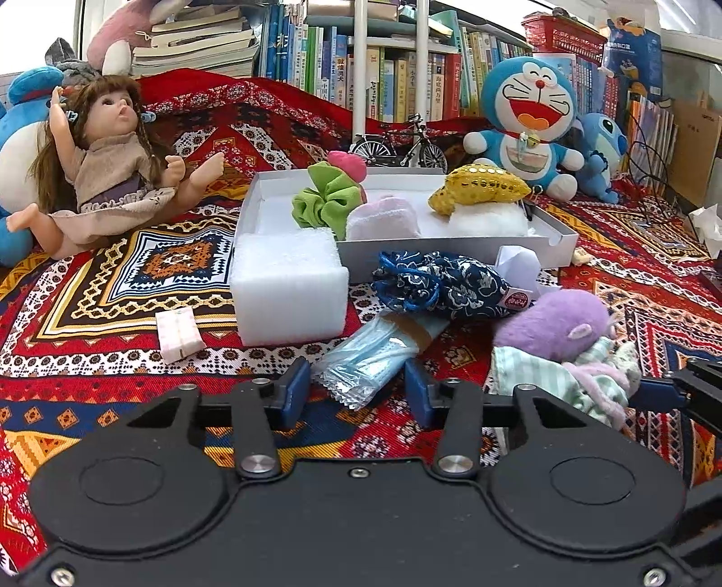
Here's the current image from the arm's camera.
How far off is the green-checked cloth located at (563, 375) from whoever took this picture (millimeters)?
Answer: 115 millimeters
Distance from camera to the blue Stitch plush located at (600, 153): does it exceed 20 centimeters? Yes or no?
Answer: yes
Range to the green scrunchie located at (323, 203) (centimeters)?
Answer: 28.5 centimeters
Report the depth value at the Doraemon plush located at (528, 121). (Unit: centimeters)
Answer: 44.3 centimeters
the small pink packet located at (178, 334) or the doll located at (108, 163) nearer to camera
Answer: the small pink packet
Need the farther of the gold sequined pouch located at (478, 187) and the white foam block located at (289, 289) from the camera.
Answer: the gold sequined pouch
